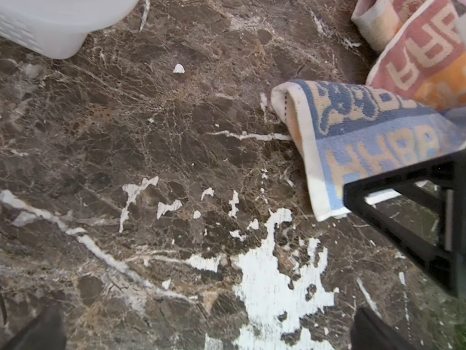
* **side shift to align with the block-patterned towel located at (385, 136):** right: 18 cm
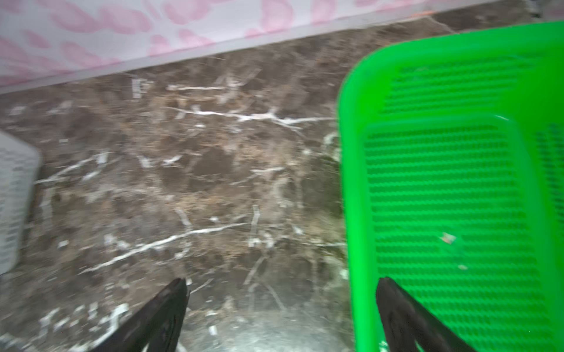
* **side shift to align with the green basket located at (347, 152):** right: 6 cm
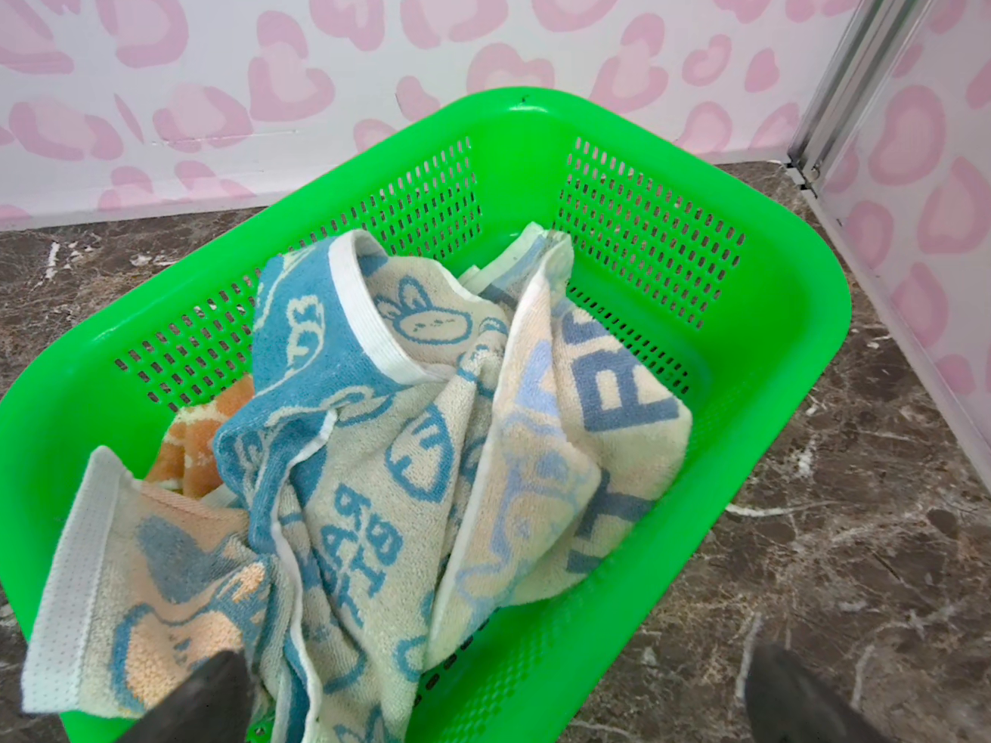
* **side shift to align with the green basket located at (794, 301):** right: 15 cm
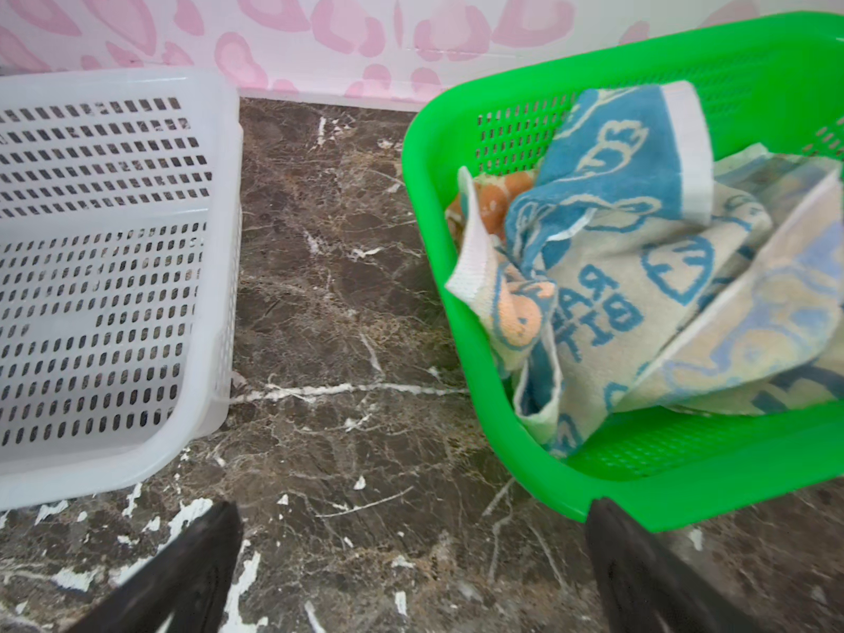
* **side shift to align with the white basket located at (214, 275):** left: 11 cm
